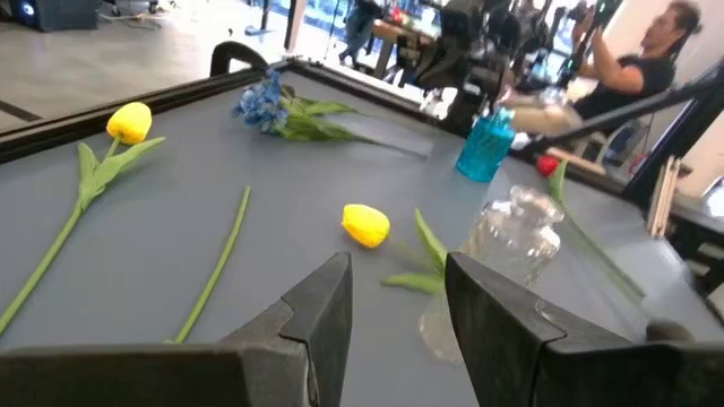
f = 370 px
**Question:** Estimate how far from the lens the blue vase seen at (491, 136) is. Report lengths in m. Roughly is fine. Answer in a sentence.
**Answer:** From the lens, the blue vase seen at (491, 136) is about 0.54 m away.

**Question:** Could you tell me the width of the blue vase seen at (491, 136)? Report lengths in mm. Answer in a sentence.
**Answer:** To fit around the blue vase seen at (491, 136), the fingers should spread 59 mm.

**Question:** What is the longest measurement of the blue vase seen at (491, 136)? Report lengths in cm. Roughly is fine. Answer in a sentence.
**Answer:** At full length, the blue vase seen at (491, 136) measures close to 12 cm.

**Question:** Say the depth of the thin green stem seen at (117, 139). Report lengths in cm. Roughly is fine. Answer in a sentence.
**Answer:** The thin green stem seen at (117, 139) appears at a camera distance of 36 cm.

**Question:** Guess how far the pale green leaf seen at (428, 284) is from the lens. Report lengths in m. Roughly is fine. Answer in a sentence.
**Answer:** Along the camera's viewing axis, the pale green leaf seen at (428, 284) is 0.33 m out.

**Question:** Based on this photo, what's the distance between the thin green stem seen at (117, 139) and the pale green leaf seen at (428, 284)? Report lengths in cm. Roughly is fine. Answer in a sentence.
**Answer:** The direct distance between the thin green stem seen at (117, 139) and the pale green leaf seen at (428, 284) works out to 33 cm.

